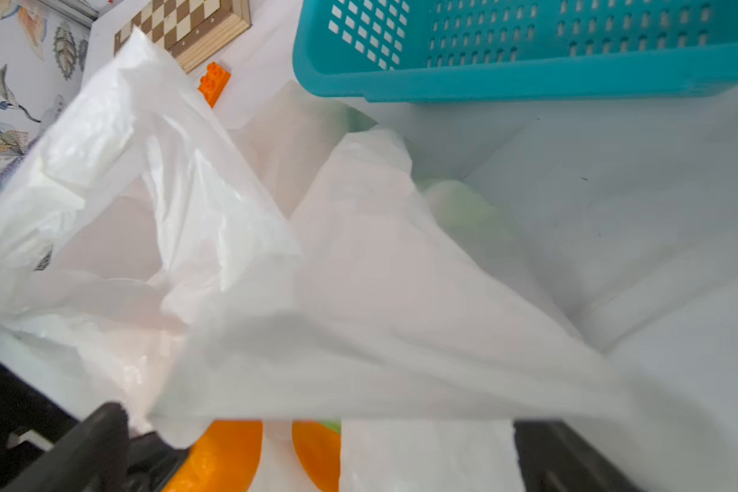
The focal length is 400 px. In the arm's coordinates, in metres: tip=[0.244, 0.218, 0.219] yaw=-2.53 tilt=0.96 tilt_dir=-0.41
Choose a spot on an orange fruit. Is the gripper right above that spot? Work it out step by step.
Orange fruit: pixel (209, 483)
Going straight down, the gripper lands at: (505, 366)
Gap right in the picture ≈ -0.065 m
Gap up in the picture ≈ -0.028 m
Picture right, in the arm's axes = (cos(yaw), sin(yaw)) = (cos(-2.53), sin(-2.53)) = (-0.819, -0.574)
Picture up, in the arm's axes = (-sin(yaw), cos(yaw)) = (0.574, -0.819)
Move = gap right × picture right + gap up × picture up = -0.065 × (-0.819, -0.574) + (-0.028) × (0.574, -0.819) = (0.037, 0.060) m
Goal = tip + move = (0.244, 0.218) + (0.037, 0.060) = (0.281, 0.278) m
Length of the move = √(0.037² + 0.060²) = 0.070 m
Lined up (within 0.02 m)? 0.070 ≥ 0.02, so no
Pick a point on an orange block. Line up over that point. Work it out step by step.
Orange block: pixel (213, 81)
Going straight down, the gripper lands at: (505, 366)
Gap right in the picture ≈ -0.278 m
Gap up in the picture ≈ 0.283 m
Picture right, in the arm's axes = (cos(yaw), sin(yaw)) = (cos(-2.53), sin(-2.53)) = (-0.819, -0.574)
Picture up, in the arm's axes = (-sin(yaw), cos(yaw)) = (0.574, -0.819)
Move = gap right × picture right + gap up × picture up = -0.278 × (-0.819, -0.574) + 0.283 × (0.574, -0.819) = (0.390, -0.072) m
Goal = tip + move = (0.244, 0.218) + (0.390, -0.072) = (0.634, 0.146) m
Length of the move = √(0.390² + (-0.072)²) = 0.397 m
Lined up to begin with (within 0.02 m)? 0.397 ≥ 0.02, so no
